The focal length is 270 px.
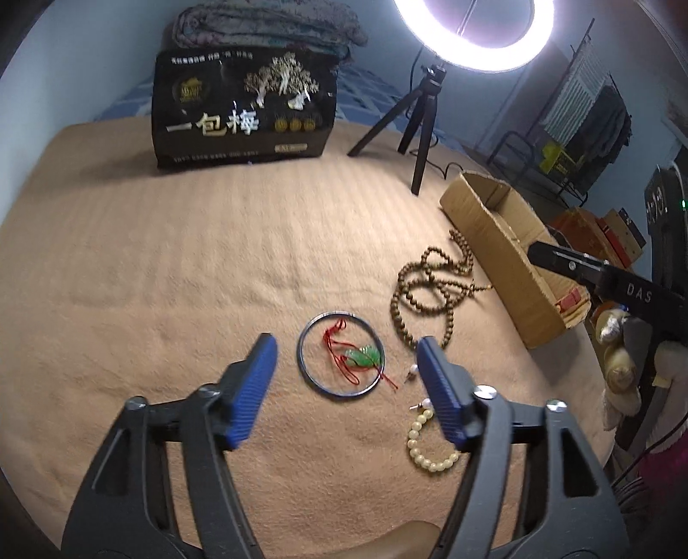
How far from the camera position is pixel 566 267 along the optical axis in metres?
0.129

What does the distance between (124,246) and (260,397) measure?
0.705 ft

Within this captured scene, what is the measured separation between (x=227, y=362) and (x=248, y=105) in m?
0.279

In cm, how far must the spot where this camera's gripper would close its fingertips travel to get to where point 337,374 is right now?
7.1

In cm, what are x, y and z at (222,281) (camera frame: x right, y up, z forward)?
(-10.1, -0.8, 20.3)

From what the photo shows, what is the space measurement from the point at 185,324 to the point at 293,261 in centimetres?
11.1

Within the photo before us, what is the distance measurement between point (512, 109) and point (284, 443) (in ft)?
8.141

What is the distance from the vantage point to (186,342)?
164mm

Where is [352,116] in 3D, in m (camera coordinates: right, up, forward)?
(0.019, 0.369, 0.555)

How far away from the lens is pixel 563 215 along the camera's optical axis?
1.235 meters

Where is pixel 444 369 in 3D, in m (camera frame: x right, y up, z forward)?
(0.036, -0.035, 0.086)

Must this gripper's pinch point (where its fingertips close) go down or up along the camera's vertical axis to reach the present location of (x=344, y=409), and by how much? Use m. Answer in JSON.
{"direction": "down", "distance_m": 0.064}

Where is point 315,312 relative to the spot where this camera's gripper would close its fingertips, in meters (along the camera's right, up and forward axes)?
(-0.023, 0.001, 0.083)

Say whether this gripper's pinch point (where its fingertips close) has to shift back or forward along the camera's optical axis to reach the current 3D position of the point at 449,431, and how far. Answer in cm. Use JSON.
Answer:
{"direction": "back", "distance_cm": 6.5}

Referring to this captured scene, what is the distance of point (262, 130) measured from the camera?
0.918ft

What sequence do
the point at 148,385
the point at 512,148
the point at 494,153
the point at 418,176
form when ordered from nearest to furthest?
the point at 148,385 → the point at 418,176 → the point at 512,148 → the point at 494,153

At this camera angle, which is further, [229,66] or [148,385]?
[229,66]

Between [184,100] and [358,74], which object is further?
[358,74]

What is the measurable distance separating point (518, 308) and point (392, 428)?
0.698 feet

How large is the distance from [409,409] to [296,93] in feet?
1.201

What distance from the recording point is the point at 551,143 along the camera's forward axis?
1469 mm

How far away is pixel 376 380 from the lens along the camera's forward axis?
18.9 centimetres

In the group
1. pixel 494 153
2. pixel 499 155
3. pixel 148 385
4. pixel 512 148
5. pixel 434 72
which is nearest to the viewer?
pixel 148 385

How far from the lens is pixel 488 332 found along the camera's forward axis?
25.7 centimetres

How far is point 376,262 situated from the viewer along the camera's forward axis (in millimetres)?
268

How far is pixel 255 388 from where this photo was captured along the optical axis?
0.080 metres
